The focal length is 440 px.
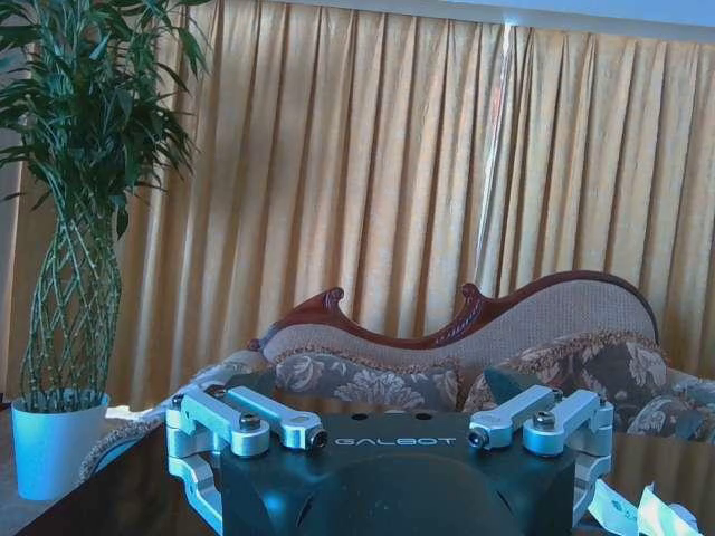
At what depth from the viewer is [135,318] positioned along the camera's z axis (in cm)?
239.0

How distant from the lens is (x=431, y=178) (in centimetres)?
235.1

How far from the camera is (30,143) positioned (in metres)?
1.597

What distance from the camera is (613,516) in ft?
1.365

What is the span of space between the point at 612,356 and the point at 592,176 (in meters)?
1.221

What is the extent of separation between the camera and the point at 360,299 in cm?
238.5

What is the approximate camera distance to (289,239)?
239.5 cm

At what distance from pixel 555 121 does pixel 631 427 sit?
1636mm

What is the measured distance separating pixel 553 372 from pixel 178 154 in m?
1.886

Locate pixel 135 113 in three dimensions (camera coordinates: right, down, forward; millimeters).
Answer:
(-845, -610, 1657)

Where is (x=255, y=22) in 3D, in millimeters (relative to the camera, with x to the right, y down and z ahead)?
(-554, -1347, 2341)

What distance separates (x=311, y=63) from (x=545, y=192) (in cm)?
144.6

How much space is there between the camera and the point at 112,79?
1638 mm

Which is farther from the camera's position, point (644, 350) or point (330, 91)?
point (330, 91)

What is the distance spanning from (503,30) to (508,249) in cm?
116.6

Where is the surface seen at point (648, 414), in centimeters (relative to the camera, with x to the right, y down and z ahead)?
(91.1, 44.3, 137.0)

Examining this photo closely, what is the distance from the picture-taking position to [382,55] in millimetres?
2341

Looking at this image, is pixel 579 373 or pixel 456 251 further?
pixel 456 251

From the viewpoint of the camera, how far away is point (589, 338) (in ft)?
5.206

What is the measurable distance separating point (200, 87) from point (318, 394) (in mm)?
1791

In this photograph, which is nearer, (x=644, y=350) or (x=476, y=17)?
(x=644, y=350)
